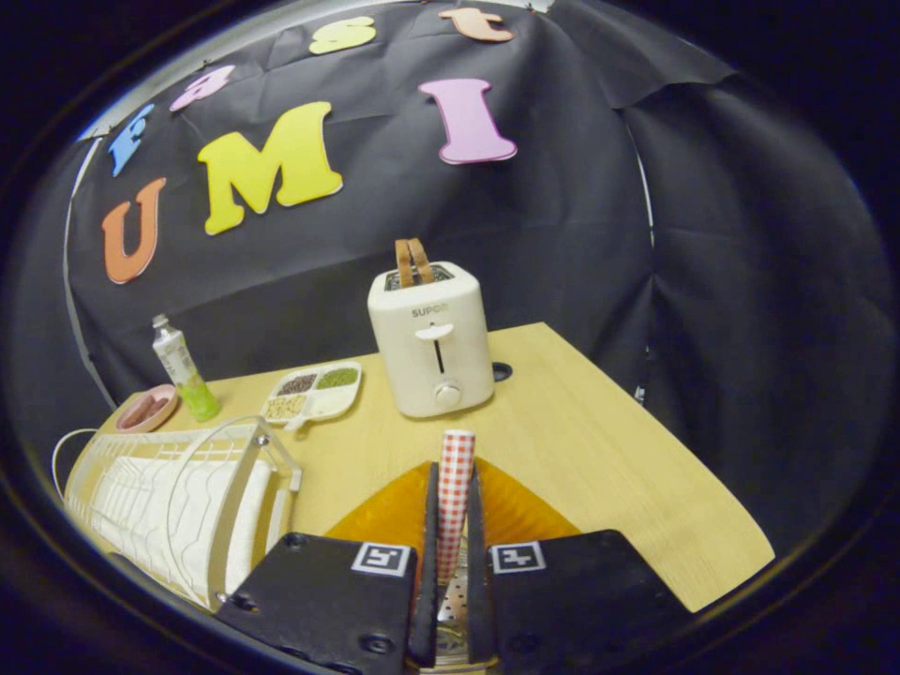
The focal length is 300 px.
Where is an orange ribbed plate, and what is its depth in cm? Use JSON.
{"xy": [383, 515], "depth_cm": 9.0}
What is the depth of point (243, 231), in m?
0.484
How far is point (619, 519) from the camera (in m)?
0.179
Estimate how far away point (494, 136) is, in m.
0.477
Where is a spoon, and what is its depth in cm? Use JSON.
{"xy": [456, 469], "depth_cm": 11.5}
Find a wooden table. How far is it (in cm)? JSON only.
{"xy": [613, 469], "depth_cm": 23.6}
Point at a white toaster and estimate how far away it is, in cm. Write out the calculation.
Pixel: (431, 352)
Edge pixels: (379, 347), (485, 325)
Span in pixels = √((485 − 379)² + (347 − 325)²) = 108 px
Actual span ≈ 11.8 cm
Distance = focal length × actual span / span in pixels = 300 × 11.8 / 108 = 32.8 cm
